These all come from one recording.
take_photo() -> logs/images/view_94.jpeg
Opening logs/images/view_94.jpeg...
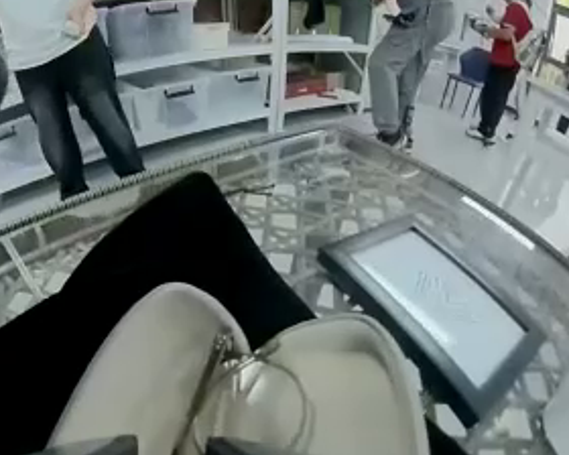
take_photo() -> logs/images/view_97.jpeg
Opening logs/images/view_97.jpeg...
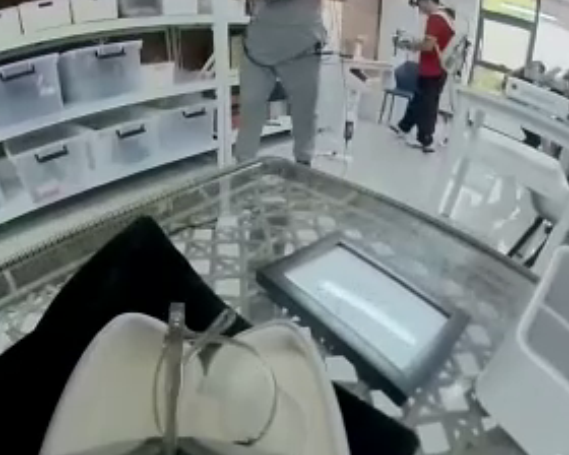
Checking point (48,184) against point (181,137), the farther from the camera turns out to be point (181,137).
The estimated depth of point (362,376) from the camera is 8.7in.
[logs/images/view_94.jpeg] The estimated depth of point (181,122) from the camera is 71.1in.
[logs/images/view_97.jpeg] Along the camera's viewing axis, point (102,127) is 60.8in out.
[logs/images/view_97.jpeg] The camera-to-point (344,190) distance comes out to 18.8in.
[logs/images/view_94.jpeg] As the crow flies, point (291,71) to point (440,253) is 106.2in.
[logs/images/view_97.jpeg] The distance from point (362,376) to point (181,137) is 81.0in.
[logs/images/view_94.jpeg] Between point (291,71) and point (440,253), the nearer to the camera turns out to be point (440,253).
